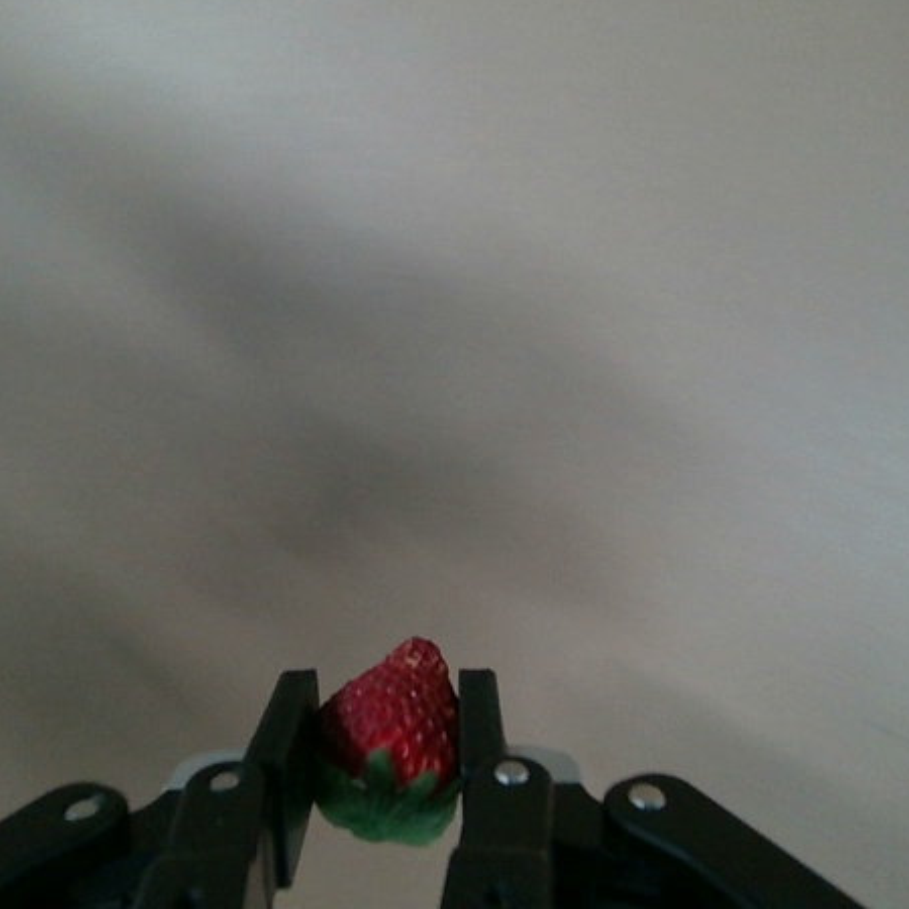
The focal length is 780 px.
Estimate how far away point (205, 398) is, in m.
0.28
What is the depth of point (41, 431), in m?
0.30
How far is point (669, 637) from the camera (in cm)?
24.0
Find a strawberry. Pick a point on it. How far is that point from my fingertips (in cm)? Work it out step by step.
Where the fingertips would meet: pixel (387, 712), depth ≈ 16.4 cm
Strawberry: pixel (386, 732), depth ≈ 13.8 cm
Forward = object depth − fingertip depth = 13.8 − 16.4 = -2.6 cm
Right of the fingertips ≈ 0.2 cm
Down from the fingertips ≈ -0.6 cm
Distance = √(forward² + right² + down²) = √((-2.6)² + 0.2² + (-0.6)²) = 2.7 cm
